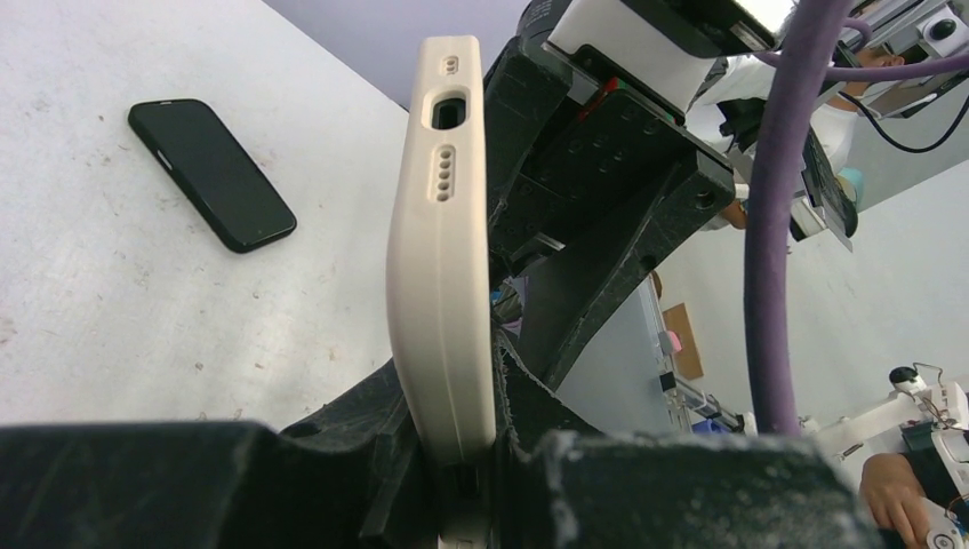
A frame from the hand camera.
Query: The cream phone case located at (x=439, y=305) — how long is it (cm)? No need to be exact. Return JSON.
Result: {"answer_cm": 8}
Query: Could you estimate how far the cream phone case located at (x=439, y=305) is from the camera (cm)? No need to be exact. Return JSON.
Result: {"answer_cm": 6}
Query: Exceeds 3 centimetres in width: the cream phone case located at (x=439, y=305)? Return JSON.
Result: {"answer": false}
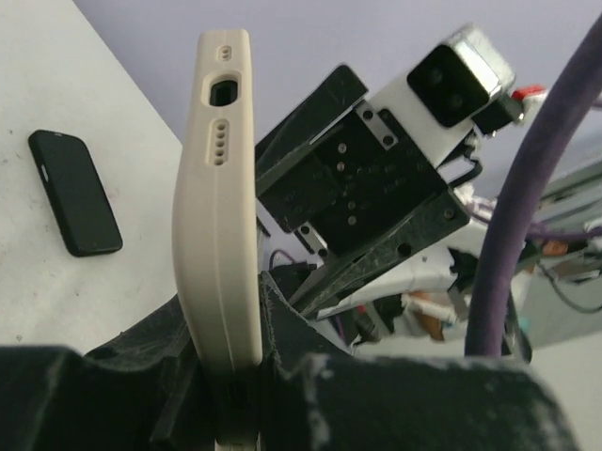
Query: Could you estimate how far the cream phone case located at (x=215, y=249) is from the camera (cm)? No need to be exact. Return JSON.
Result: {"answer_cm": 6}
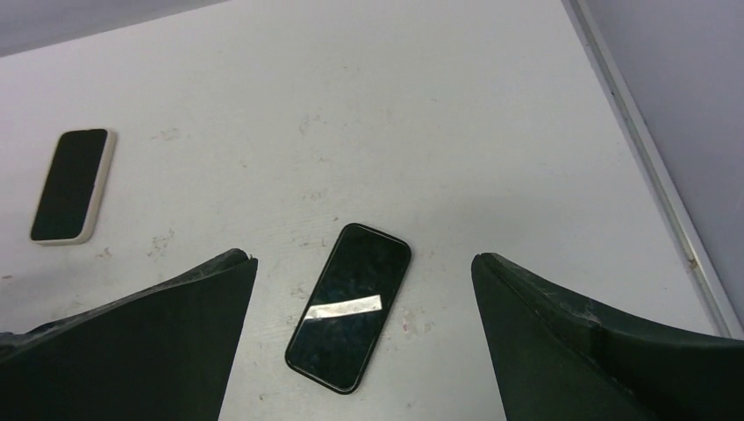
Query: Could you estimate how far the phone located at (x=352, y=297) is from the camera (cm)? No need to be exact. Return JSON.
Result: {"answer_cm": 36}
